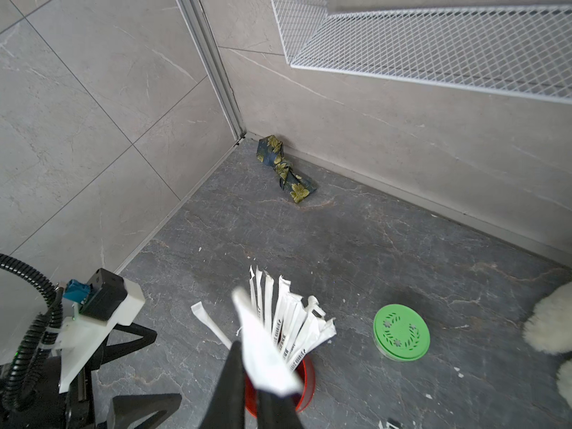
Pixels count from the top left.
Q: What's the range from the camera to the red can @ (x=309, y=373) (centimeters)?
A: 36.6 centimeters.
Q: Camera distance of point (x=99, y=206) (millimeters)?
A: 535 millimeters.
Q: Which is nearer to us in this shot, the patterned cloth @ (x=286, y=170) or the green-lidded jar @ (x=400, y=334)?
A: The green-lidded jar.
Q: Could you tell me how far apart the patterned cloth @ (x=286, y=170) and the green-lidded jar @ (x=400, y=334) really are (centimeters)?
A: 36.2 centimeters.
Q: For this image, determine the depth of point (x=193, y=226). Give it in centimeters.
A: 59.2 centimeters.
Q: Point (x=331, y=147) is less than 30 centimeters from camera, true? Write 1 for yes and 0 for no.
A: 0
